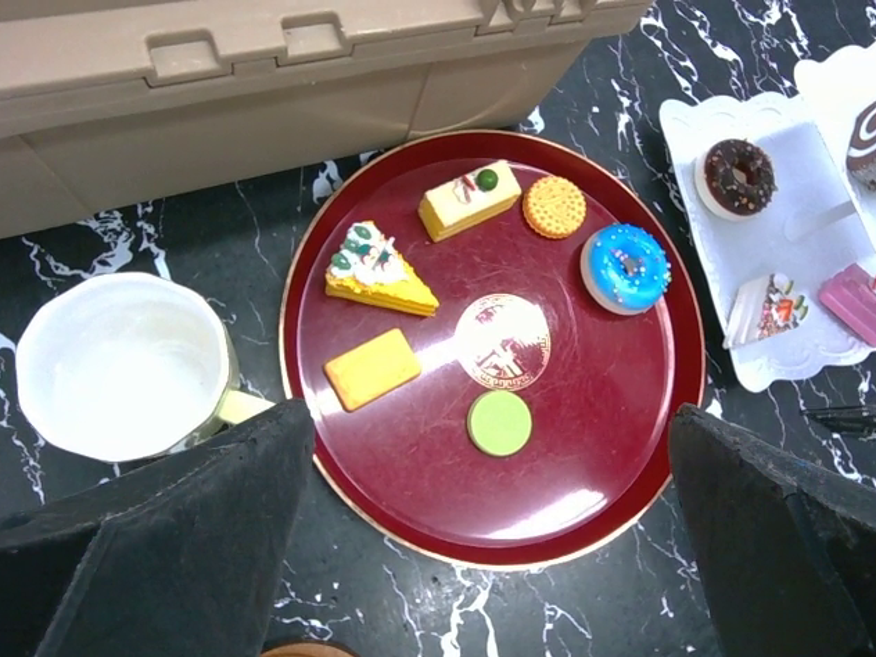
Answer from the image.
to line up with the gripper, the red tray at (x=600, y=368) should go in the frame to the left.
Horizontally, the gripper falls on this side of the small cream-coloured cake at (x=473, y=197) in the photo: right
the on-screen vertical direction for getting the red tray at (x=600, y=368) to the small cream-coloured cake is up
